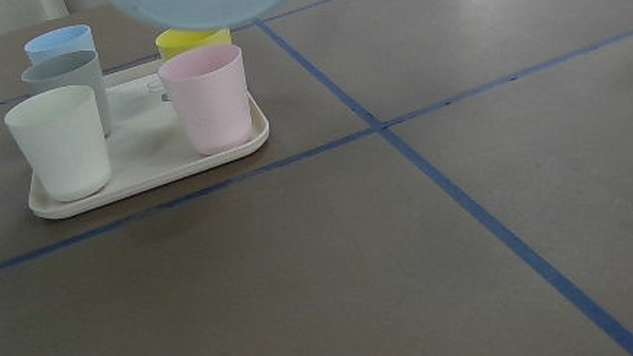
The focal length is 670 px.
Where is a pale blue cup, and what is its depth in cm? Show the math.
Pixel: (71, 39)
Edge pixels: (25, 50), (91, 36)
Apparent span = √((91 − 25)² + (50 − 36)²) = 67 px
True span ≈ 8.0 cm
Distance from the camera = focal length × true span / apparent span = 670 × 8.0 / 67 = 80.0 cm
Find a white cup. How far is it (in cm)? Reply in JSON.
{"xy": [55, 126], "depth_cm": 54.7}
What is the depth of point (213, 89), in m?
0.569
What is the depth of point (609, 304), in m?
0.357
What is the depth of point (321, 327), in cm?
38.8
